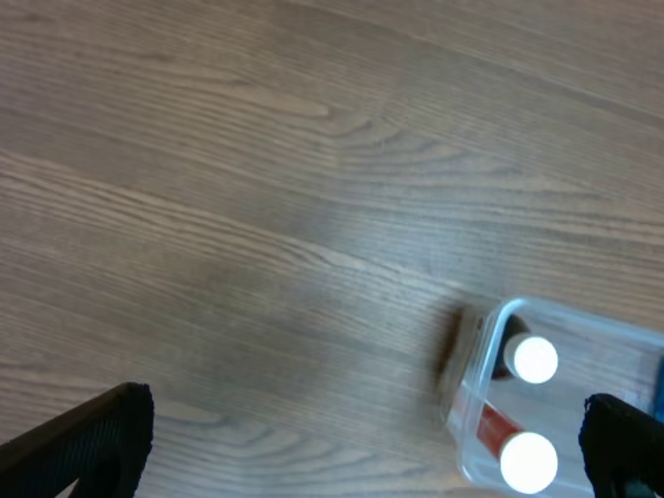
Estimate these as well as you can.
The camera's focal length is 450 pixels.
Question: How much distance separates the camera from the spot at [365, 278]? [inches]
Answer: About 15.7 in.

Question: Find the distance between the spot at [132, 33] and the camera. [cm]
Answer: About 40.6 cm.

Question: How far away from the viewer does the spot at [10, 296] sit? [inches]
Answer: About 15.3 in.

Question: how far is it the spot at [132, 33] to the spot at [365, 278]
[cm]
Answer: About 29.8 cm.

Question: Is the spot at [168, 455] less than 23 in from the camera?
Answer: Yes.

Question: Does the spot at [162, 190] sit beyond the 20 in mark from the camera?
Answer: No.

